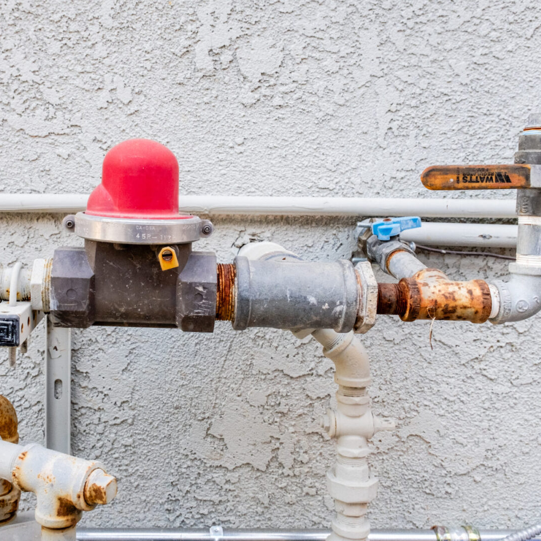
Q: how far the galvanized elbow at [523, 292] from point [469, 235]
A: Close to 6.4 inches.
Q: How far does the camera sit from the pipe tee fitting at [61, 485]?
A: 18.5 inches.
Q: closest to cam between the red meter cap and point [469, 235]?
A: The red meter cap is closer.
